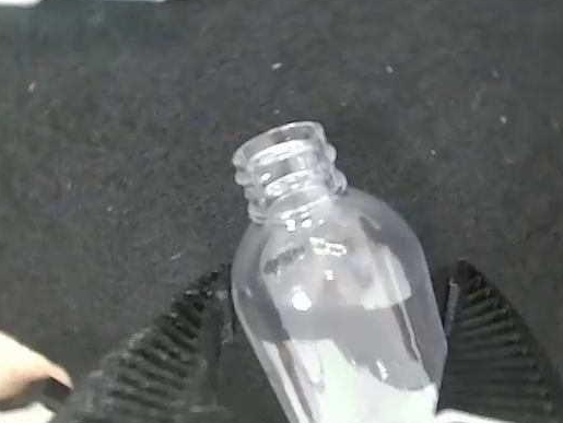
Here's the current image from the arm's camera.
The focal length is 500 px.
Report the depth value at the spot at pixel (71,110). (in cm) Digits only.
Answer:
11.0
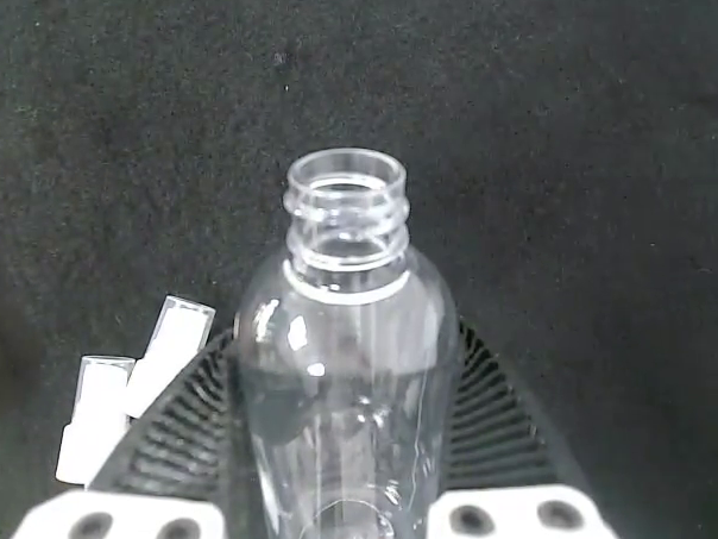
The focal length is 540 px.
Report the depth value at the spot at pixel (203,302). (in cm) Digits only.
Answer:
19.9
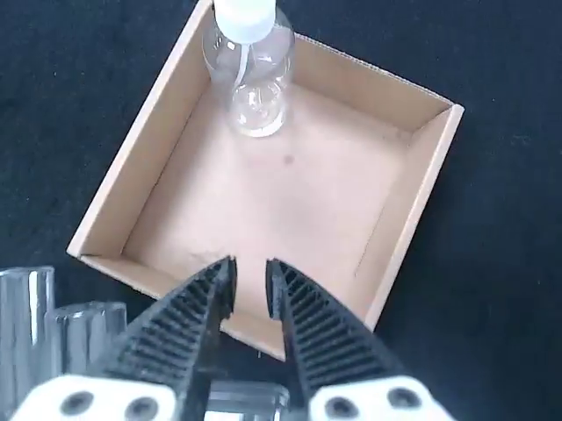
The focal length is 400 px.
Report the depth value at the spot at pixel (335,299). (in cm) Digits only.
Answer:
11.0
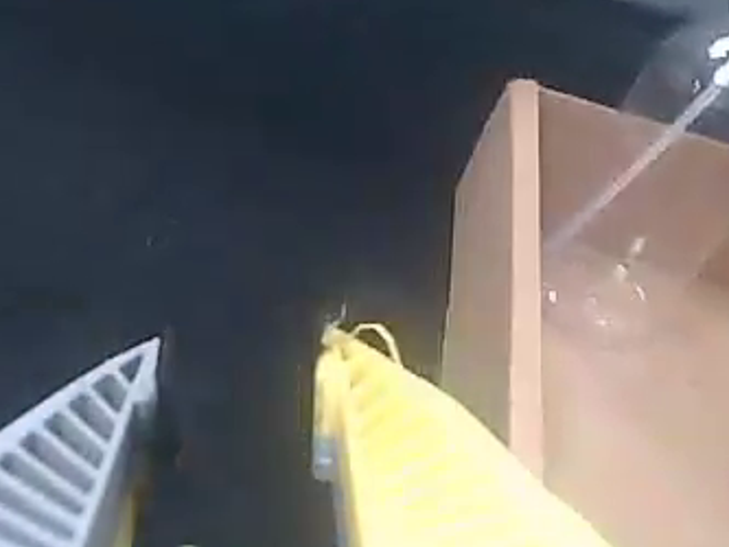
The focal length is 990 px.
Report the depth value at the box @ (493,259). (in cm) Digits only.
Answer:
26.6
